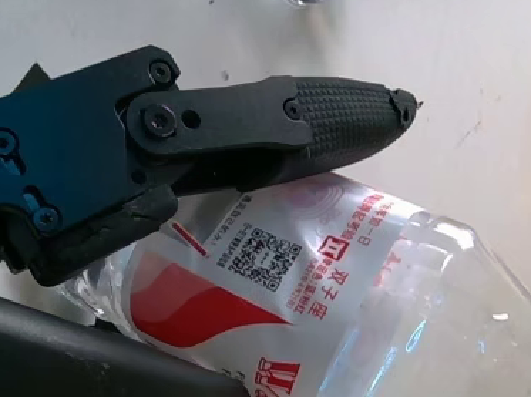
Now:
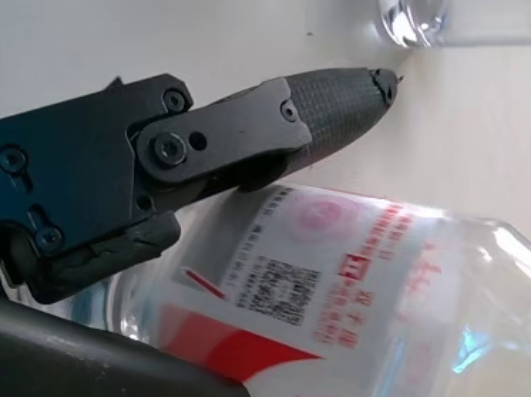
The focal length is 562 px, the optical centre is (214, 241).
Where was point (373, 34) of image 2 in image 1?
out of view
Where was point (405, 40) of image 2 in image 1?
out of view
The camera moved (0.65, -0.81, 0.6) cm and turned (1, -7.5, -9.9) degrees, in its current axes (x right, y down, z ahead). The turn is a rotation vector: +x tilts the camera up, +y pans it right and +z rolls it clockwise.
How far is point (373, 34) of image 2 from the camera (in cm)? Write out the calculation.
Match in image 1: out of view, so can't triangulate
Depth by eye ≈ 24.2 cm
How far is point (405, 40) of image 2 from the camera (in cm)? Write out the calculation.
Match in image 1: out of view, so can't triangulate
Depth by eye ≈ 25.2 cm
